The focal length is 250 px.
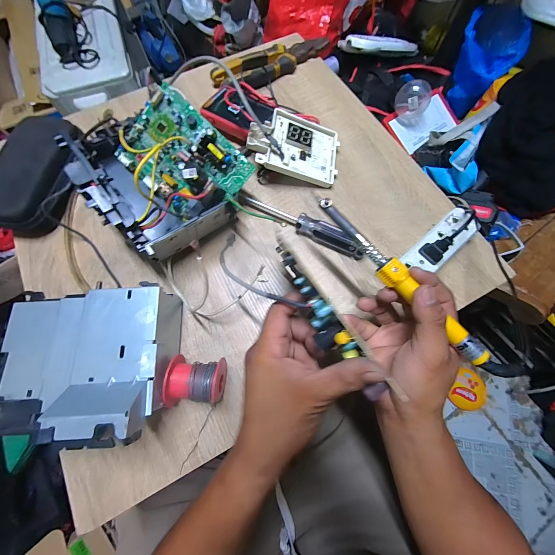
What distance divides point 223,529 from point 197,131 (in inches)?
16.39

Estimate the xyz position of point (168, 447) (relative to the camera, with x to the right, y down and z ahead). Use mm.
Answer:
(-123, 191, 284)

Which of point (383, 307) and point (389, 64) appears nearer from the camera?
point (383, 307)

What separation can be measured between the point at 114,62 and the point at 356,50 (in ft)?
2.48

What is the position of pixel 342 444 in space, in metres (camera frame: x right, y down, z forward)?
(0.102, 0.263, 0.400)

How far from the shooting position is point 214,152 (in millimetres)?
313

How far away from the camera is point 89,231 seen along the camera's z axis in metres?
0.37

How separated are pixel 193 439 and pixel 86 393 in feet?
0.40

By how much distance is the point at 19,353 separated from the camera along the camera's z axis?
0.921ft

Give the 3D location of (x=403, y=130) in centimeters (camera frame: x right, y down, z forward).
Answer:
(37.9, -44.3, 76.4)

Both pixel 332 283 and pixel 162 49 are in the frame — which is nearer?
pixel 332 283

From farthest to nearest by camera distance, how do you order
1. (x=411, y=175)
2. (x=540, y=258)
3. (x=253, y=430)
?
(x=540, y=258)
(x=411, y=175)
(x=253, y=430)

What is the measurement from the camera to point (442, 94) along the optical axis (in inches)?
31.11

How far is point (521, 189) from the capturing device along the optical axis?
0.62 m

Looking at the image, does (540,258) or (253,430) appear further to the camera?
(540,258)

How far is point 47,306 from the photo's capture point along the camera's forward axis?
281mm

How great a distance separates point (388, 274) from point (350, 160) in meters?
0.25

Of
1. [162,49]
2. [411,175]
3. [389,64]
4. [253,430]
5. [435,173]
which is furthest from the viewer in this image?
[162,49]

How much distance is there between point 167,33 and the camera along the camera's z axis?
136.5cm

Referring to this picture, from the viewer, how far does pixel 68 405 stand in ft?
0.75

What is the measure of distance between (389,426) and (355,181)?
0.33 metres

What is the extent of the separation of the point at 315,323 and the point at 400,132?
2.629 feet

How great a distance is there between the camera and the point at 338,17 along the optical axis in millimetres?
812
